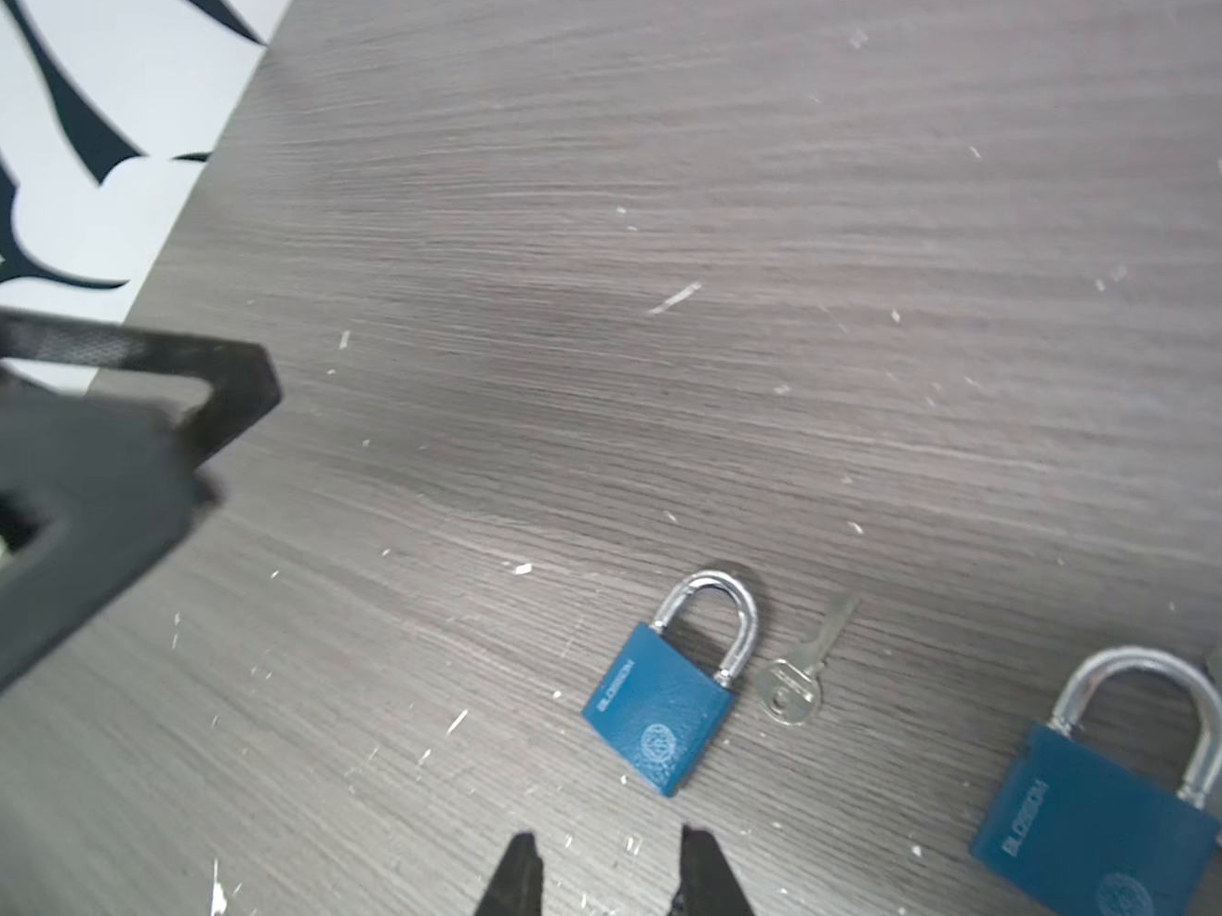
Question: Moving rightward in the image from the padlock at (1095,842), is the gripper heading toward or away from the thin metal key at (786,683)?
Answer: away from

Question: Pulling the padlock to centre it in the picture: is the leading edge its right or left side?
Answer: left

